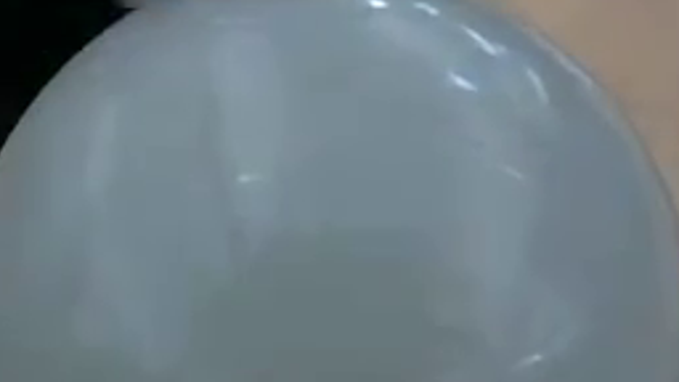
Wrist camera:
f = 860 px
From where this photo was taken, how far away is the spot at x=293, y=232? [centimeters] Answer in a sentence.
The spot at x=293, y=232 has a depth from the camera of 6.1 cm.
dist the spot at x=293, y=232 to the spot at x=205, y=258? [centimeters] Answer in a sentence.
The segment joining the spot at x=293, y=232 and the spot at x=205, y=258 has a length of 0.6 cm.
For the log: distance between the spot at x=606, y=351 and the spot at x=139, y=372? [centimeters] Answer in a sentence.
The direct distance between the spot at x=606, y=351 and the spot at x=139, y=372 works out to 3.3 cm.
